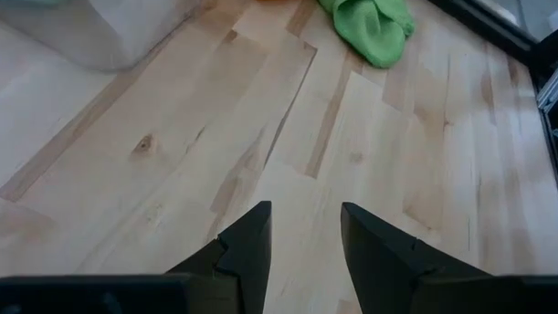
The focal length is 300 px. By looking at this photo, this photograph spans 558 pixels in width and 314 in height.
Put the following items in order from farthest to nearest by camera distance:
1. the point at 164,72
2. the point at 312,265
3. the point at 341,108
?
the point at 341,108 > the point at 164,72 > the point at 312,265

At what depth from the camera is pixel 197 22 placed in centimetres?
27.7

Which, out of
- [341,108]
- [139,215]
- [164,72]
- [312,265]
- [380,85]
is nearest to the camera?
[139,215]

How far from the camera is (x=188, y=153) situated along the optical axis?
213 millimetres

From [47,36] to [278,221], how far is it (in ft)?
0.702

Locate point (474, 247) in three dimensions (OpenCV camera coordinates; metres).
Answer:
(0.185, 0.086, 0.276)

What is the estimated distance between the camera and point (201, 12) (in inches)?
11.22

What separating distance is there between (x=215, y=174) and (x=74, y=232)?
0.296 ft

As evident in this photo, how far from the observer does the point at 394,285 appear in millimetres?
66

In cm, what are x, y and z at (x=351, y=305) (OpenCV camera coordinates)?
(5.1, 10.5, 20.6)

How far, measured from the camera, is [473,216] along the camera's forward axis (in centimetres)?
29.5

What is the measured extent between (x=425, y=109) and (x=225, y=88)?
0.789 feet

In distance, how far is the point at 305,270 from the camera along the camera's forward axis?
205 mm

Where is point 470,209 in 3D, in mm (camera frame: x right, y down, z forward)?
(197, 54, 299)

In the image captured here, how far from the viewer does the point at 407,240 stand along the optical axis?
74 mm

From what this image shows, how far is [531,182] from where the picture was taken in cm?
36.4

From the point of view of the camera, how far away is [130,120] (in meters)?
0.208

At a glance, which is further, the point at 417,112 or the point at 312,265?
the point at 417,112

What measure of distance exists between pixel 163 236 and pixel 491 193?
34.0 cm

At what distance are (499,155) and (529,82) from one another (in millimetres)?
240

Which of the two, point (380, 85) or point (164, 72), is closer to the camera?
point (164, 72)

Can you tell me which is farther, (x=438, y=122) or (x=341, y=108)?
(x=438, y=122)

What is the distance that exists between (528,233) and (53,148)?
1.446 feet
